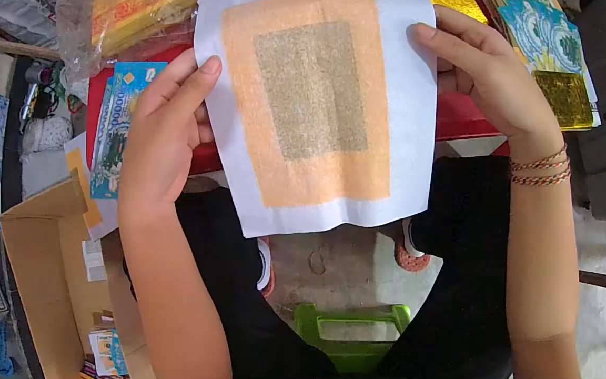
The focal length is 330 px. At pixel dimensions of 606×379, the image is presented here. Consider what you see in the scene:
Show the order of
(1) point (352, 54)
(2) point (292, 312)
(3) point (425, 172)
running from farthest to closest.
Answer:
(2) point (292, 312) → (3) point (425, 172) → (1) point (352, 54)

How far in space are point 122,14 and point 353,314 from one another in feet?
2.507

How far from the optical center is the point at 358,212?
28.8 centimetres

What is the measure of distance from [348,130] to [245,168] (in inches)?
3.58

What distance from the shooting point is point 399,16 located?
0.692 ft

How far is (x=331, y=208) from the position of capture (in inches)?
11.36

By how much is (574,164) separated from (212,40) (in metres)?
0.978

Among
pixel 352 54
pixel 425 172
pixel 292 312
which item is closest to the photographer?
pixel 352 54

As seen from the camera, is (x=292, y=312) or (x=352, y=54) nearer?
(x=352, y=54)

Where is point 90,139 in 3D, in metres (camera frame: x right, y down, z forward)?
(-0.241, -0.065, 0.311)

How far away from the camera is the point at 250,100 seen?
0.790 ft

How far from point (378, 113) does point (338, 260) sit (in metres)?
0.577

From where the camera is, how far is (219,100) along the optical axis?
238 mm

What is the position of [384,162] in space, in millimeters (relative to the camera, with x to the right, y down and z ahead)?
(67, -23, 261)

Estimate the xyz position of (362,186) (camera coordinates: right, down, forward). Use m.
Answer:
(0.051, -0.003, 0.274)

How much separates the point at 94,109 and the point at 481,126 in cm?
44.3

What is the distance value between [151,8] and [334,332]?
0.751 metres

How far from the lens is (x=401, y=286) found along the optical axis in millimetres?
733

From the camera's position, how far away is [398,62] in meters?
0.225

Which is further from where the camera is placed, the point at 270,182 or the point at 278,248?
the point at 278,248

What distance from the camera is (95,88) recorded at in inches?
12.51

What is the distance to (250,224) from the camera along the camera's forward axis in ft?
0.988
